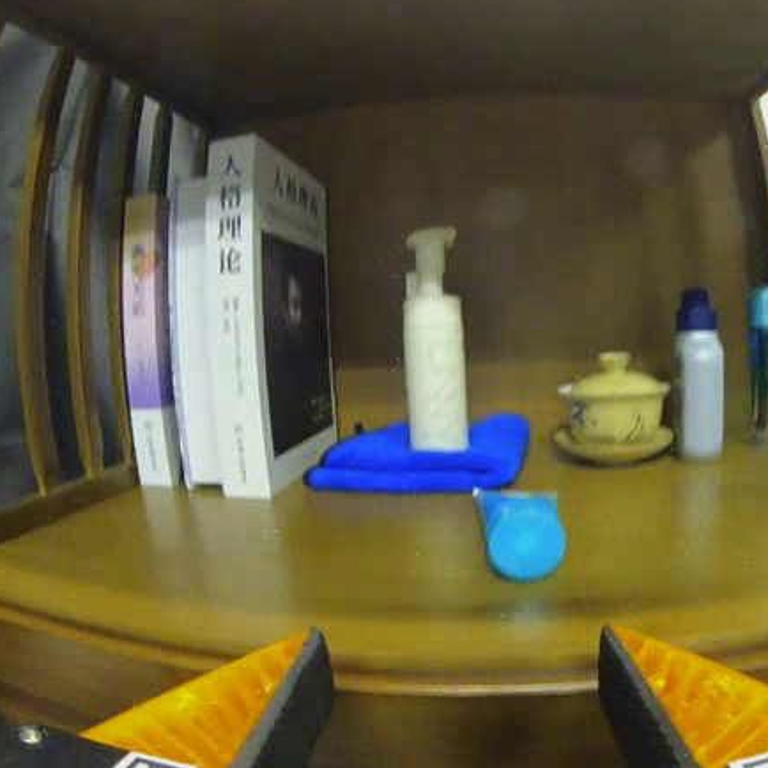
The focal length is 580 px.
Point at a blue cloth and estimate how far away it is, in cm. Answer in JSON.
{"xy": [368, 462], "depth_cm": 37.1}
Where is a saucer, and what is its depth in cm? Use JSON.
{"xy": [613, 453], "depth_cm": 38.8}
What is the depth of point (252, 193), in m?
0.319
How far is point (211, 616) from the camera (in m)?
0.189
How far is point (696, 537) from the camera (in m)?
0.248
